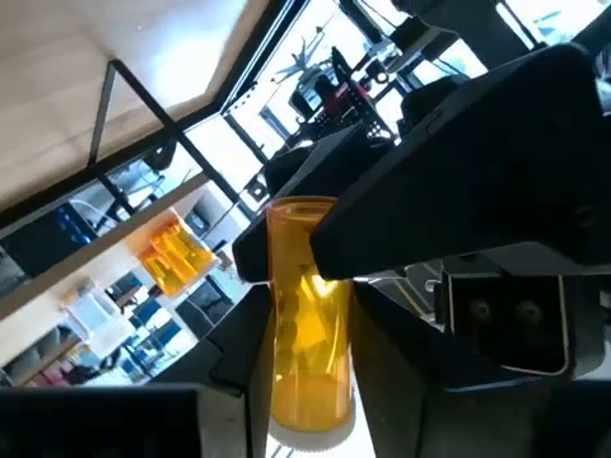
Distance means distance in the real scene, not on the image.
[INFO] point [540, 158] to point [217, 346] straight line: 8.7 cm
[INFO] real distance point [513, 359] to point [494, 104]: 9.2 cm
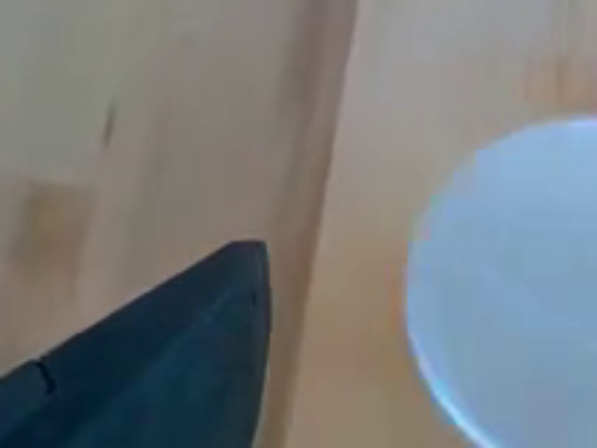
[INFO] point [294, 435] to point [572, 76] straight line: 8.7 cm
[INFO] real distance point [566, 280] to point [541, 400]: 1.5 cm
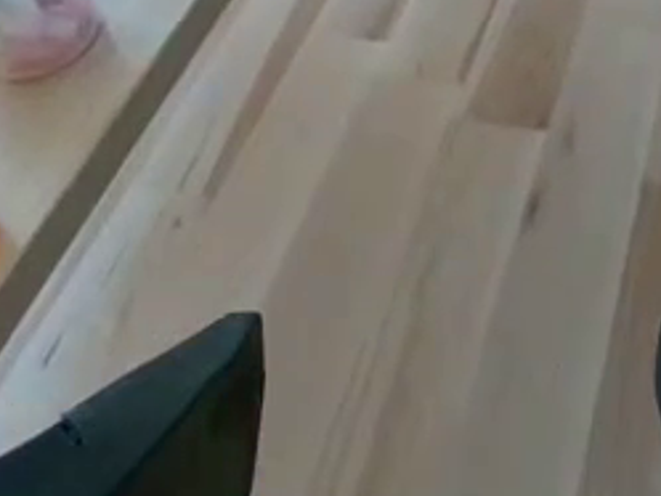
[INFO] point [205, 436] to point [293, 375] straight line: 25.4 cm
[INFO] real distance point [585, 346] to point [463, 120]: 12.8 cm
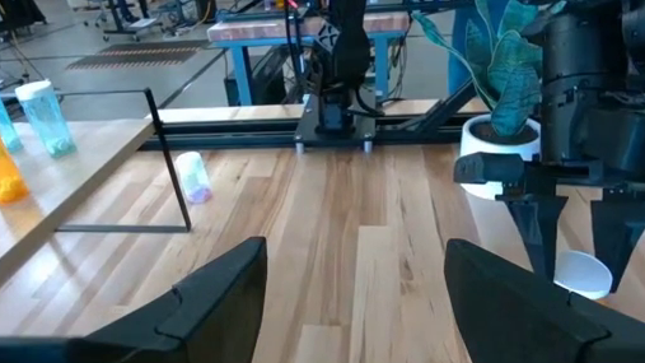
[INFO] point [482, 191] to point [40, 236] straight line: 45.8 cm
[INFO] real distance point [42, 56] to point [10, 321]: 504.4 cm
